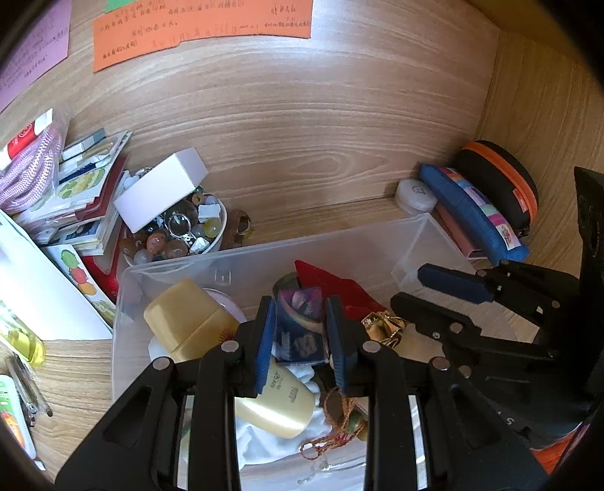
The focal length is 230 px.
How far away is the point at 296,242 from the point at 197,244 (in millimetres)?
84

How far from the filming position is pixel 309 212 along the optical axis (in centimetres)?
30.1

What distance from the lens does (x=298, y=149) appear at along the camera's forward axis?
24.2cm

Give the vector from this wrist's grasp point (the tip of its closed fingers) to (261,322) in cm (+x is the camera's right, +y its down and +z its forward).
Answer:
(-1.7, -0.2, -3.7)

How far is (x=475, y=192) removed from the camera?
24.9cm

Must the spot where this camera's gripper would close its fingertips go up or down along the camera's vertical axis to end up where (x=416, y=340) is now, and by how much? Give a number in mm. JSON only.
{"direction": "down", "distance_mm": 24}

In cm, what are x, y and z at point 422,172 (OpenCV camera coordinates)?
(18.0, -10.9, 30.2)

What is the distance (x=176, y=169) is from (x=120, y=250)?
93 millimetres

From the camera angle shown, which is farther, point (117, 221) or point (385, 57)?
point (385, 57)

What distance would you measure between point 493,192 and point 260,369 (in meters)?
0.344

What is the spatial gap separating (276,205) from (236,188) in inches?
2.22

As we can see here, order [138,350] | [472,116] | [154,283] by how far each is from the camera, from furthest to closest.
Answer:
1. [472,116]
2. [154,283]
3. [138,350]

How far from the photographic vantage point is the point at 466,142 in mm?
299

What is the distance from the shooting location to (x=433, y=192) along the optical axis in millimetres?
293

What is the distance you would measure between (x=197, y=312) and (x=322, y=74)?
0.231 meters

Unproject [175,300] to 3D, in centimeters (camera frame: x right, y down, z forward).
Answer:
(-5.9, 2.6, 9.5)

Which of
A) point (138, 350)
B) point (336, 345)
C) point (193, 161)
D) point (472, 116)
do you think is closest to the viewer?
point (336, 345)

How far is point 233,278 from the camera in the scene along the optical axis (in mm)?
163

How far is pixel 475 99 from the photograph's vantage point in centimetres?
23.6

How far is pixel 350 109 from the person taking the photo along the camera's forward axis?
0.223 m

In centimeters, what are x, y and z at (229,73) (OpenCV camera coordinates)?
(-6.6, -15.4, 15.9)

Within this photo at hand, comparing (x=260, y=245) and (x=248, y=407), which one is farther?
(x=260, y=245)

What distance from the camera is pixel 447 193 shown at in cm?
26.9

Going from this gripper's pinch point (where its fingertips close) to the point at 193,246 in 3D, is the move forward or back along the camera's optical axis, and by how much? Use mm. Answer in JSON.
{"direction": "forward", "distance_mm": 45}

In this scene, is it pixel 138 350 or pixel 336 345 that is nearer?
pixel 336 345

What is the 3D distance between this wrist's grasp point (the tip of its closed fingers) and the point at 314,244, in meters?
0.049

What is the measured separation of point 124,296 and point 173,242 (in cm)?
6.4
